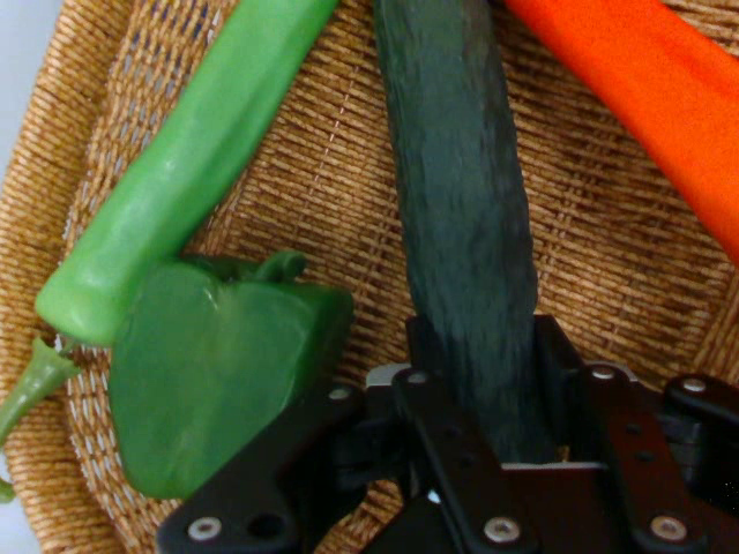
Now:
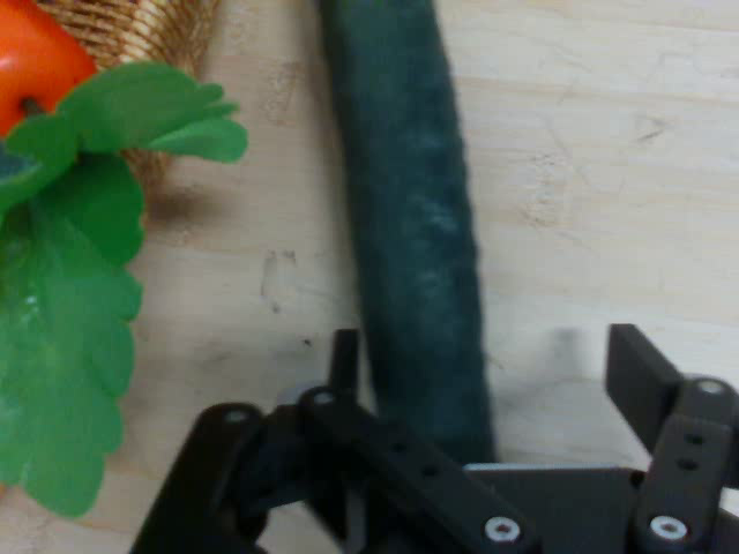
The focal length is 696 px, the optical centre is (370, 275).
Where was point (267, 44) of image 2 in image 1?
out of view
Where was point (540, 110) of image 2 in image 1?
out of view
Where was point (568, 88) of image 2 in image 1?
out of view
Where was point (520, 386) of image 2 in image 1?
out of view
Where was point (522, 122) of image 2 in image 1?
out of view
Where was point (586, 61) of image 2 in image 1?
out of view
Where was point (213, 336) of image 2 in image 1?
out of view
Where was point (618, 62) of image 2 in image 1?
out of view
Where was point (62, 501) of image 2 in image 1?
out of view
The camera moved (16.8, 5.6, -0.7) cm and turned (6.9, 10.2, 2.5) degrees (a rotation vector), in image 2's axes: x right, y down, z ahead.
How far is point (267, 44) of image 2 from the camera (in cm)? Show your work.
In image 1: out of view, so can't triangulate
Depth ≈ 24.9 cm
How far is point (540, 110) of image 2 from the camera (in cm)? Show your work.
In image 1: out of view, so can't triangulate
Depth ≈ 23.3 cm
